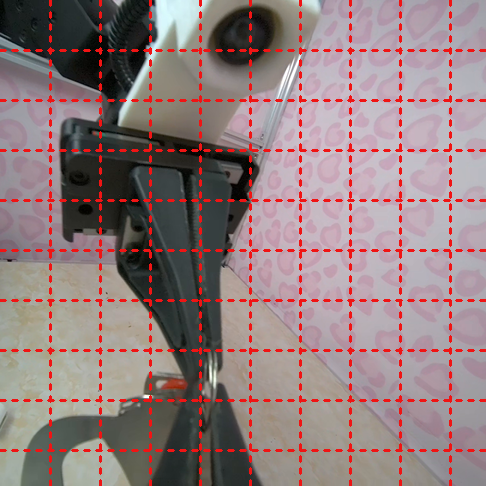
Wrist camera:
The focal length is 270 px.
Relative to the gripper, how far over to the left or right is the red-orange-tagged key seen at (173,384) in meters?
0.013 metres left
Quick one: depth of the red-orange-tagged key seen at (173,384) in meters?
0.128 metres
